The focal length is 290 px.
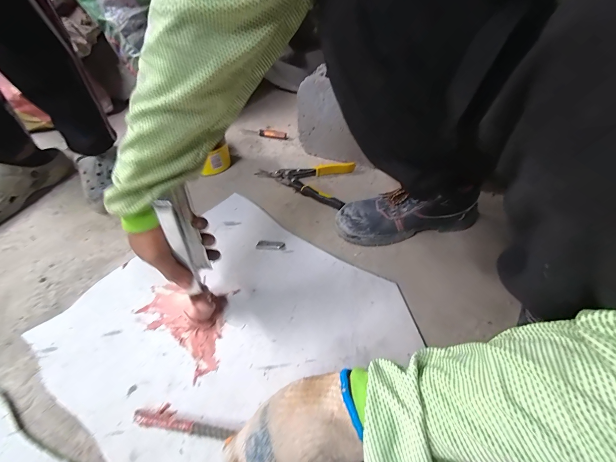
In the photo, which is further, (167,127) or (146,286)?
(146,286)

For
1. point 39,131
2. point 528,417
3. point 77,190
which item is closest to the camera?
point 528,417

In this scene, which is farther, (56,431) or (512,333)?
(56,431)

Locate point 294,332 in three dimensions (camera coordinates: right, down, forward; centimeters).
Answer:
(-2.0, 14.6, 42.1)

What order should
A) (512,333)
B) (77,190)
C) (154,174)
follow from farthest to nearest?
(77,190)
(154,174)
(512,333)

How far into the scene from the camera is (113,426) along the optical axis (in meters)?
0.336

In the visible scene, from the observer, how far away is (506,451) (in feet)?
0.579

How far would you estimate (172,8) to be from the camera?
0.243 meters

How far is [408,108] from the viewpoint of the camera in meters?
0.298

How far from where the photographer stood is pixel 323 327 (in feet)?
1.408

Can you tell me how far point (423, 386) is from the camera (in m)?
0.212

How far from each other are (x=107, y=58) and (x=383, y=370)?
1287 mm

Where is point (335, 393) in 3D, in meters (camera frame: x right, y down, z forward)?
(0.023, 0.133, 0.239)

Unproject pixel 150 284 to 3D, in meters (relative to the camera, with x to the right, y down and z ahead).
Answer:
(-0.260, 0.089, 0.481)

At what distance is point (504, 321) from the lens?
430 millimetres

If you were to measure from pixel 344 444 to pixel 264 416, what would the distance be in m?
0.078

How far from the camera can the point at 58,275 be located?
0.508 m

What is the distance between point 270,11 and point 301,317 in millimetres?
375

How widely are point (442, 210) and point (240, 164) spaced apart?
497mm

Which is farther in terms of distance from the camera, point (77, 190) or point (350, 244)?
point (77, 190)

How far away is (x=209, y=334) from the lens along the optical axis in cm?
41.6

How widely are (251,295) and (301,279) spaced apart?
86mm

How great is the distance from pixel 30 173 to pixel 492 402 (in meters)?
0.900
